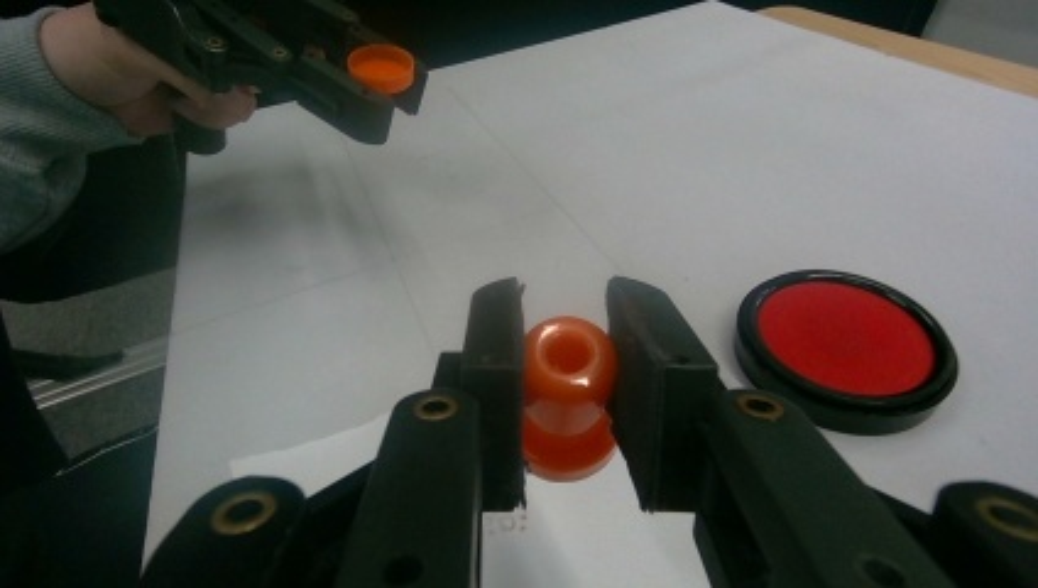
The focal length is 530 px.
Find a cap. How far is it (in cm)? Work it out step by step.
Location: (378, 69)
Opposite edges: (350, 51), (411, 82)
Apparent span = sqrt((411 - 350)^2 + (82 - 51)^2) = 68 px
True span ≈ 2.7 cm
Depth = focal length * true span / apparent span = 530 * 2.7 / 68 = 21.0 cm
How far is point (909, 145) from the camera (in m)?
0.295
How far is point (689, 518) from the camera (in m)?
0.158
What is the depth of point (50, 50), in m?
0.236
